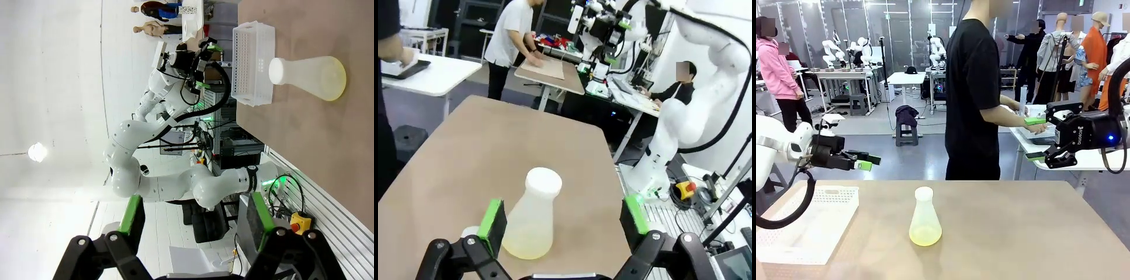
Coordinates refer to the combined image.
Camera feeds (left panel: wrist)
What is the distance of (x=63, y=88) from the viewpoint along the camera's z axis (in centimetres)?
385.1

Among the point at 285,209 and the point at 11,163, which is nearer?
the point at 285,209

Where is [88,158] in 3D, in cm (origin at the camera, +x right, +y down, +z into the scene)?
(-223.3, 33.4, 439.1)

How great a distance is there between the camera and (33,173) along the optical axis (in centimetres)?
382.8

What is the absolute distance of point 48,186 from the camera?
3441mm

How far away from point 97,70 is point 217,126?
129.00 inches

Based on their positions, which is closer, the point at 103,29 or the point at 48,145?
the point at 103,29

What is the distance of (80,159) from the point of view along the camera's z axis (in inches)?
171.25

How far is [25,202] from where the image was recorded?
2.86 m

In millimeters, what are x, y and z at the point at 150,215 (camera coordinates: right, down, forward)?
(-559, 1073, 2996)

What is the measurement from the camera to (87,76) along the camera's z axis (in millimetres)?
3920

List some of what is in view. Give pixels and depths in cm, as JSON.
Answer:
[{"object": "flask", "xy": [310, 76], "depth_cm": 34.2}]

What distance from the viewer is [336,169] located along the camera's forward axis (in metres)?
0.41

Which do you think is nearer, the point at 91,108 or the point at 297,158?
the point at 297,158

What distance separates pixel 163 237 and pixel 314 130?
2557 millimetres

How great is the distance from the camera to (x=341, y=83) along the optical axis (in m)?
0.35

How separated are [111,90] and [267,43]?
4073 millimetres

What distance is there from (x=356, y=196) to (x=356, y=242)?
0.814 feet
